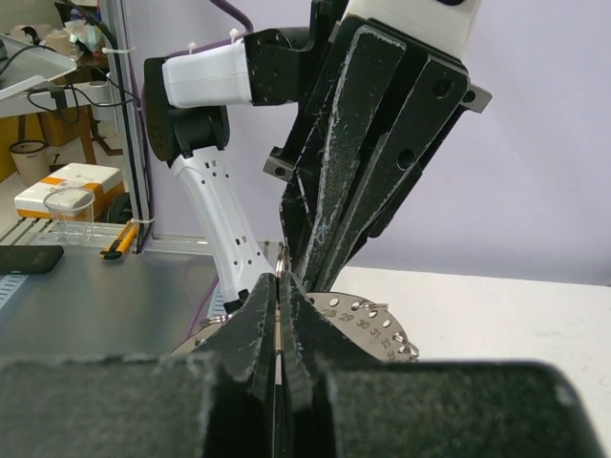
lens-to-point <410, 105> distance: 180 millimetres
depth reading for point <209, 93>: 410 millimetres
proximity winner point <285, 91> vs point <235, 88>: point <285, 91>
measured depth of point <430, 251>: 862 millimetres
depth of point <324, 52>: 279 millimetres
